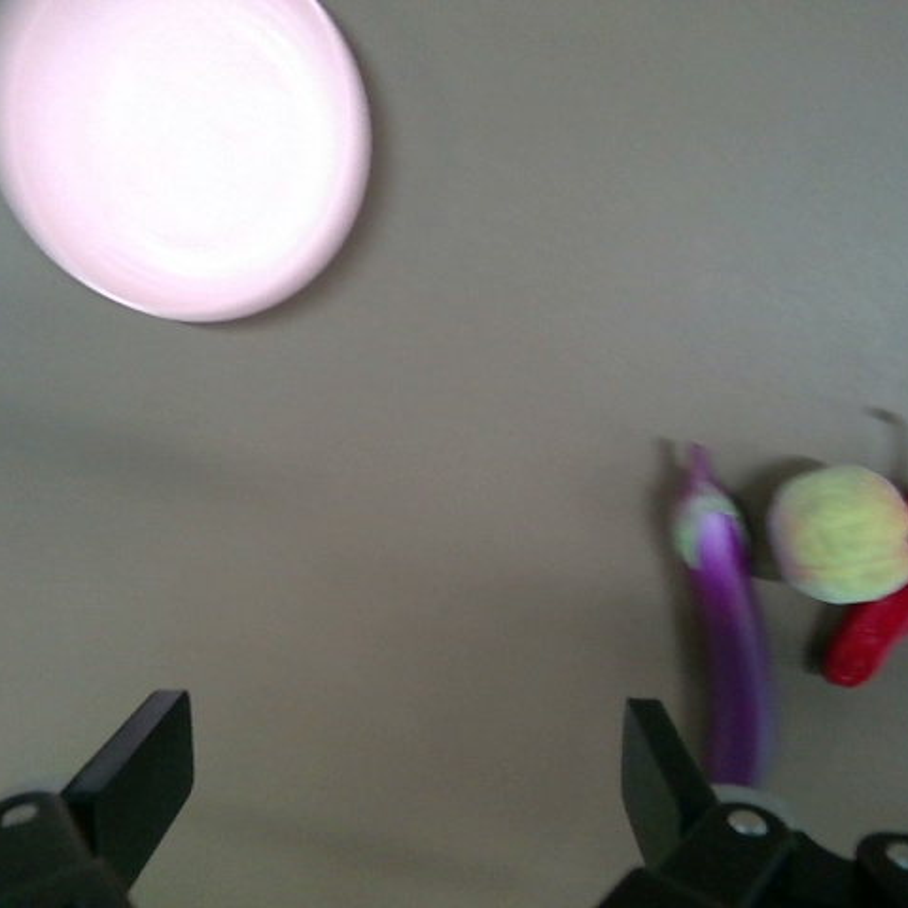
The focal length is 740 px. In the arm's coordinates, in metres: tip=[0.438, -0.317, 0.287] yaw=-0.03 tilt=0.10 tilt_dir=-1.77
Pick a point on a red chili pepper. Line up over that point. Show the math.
Red chili pepper: pixel (874, 625)
Where the gripper would land: (445, 474)
Error right in the picture ~ 0.259 m
Error up in the picture ~ -0.092 m
Picture right, in the arm's axes = (cos(yaw), sin(yaw)) = (cos(-0.03), sin(-0.03)) = (1.000, -0.030)
Picture up, in the arm's axes = (-sin(yaw), cos(yaw)) = (0.030, 1.000)
Move = error right * picture right + error up * picture up = 0.259 * (1.000, -0.030) + (-0.092) * (0.030, 1.000) = (0.256, -0.100) m
New position = tip + move = (0.438, -0.317) + (0.256, -0.100) = (0.694, -0.417) m
Length of the move = sqrt(0.256**2 + (-0.100)**2) = 0.275 m
Already lined up (within 0.02 m)? 0.275 >= 0.02, so no
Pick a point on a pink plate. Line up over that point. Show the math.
Pink plate: pixel (176, 142)
Where the gripper would land: (445, 474)
Error right in the picture ~ -0.144 m
Error up in the picture ~ 0.194 m
Picture right, in the arm's axes = (cos(yaw), sin(yaw)) = (cos(-0.03), sin(-0.03)) = (1.000, -0.030)
Picture up, in the arm's axes = (-sin(yaw), cos(yaw)) = (0.030, 1.000)
Move = error right * picture right + error up * picture up = -0.144 * (1.000, -0.030) + 0.194 * (0.030, 1.000) = (-0.138, 0.198) m
New position = tip + move = (0.438, -0.317) + (-0.138, 0.198) = (0.300, -0.119) m
Length of the move = sqrt((-0.138)**2 + 0.198**2) = 0.241 m
Already lined up (within 0.02 m)? 0.241 >= 0.02, so no
